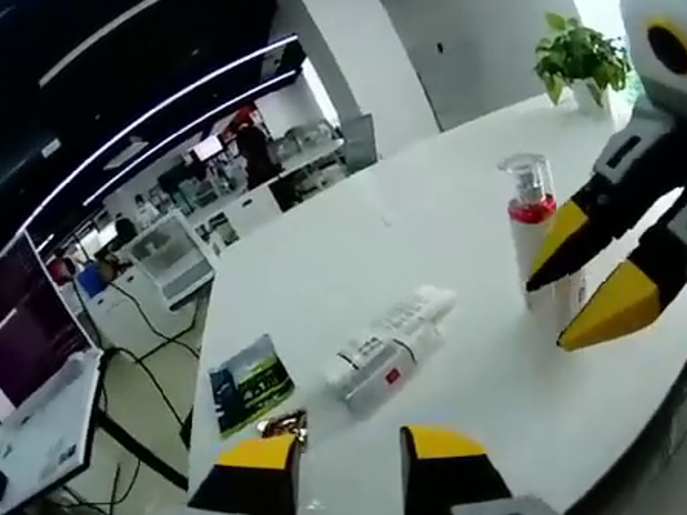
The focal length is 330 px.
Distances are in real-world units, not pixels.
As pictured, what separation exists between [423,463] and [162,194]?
5968 millimetres

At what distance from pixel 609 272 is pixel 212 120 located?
609.3cm

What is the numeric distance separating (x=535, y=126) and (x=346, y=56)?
226.4cm

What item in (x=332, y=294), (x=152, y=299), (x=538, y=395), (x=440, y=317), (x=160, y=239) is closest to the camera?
(x=538, y=395)

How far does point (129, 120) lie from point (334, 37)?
3.676 metres

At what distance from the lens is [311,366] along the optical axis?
0.395m

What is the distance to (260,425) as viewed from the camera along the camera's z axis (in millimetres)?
337

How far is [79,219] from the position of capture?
4511mm

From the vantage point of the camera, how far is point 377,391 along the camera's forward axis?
30.3cm

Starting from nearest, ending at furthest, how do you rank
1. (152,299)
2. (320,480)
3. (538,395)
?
1. (538,395)
2. (320,480)
3. (152,299)

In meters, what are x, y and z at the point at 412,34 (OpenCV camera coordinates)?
(0.817, -2.670, 3.140)

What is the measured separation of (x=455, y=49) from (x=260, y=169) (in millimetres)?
2367

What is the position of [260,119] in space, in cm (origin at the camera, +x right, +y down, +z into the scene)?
(-142.6, -242.3, 516.3)

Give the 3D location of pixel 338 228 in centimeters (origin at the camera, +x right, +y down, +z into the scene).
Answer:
(-1.1, -7.1, 78.8)

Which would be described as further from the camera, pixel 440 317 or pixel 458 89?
pixel 458 89

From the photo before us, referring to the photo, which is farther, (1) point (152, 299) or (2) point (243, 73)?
(2) point (243, 73)

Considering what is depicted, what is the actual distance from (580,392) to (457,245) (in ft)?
1.031

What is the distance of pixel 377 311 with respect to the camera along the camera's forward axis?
43.6 centimetres

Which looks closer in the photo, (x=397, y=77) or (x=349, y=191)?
(x=349, y=191)

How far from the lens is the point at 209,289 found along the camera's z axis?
6.375 ft

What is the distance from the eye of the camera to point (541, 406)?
0.215 m

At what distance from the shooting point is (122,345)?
2371 millimetres

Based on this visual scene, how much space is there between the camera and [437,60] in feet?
10.126
